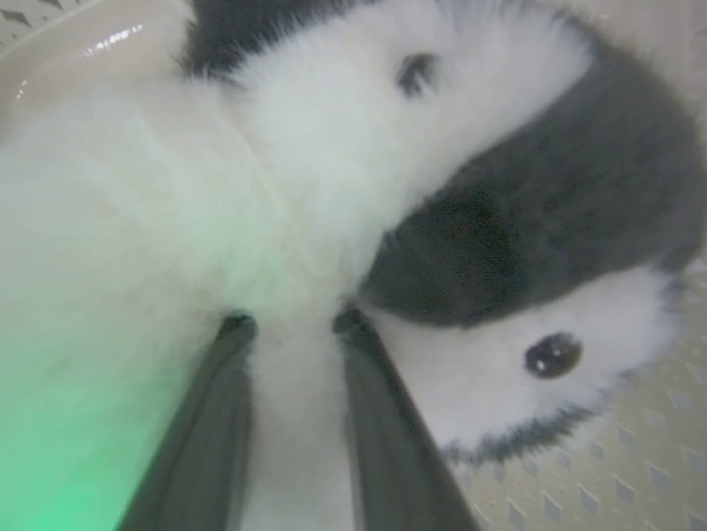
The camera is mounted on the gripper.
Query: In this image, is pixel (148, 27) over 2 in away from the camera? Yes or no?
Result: yes
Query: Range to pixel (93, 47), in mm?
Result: 117 mm from the camera.
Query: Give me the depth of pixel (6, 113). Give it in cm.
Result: 11.7 cm from the camera.
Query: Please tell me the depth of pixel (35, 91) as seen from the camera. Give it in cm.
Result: Looks like 11.9 cm.
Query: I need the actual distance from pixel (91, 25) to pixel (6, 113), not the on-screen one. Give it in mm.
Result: My estimate is 49 mm.
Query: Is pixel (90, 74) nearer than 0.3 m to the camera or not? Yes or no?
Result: yes
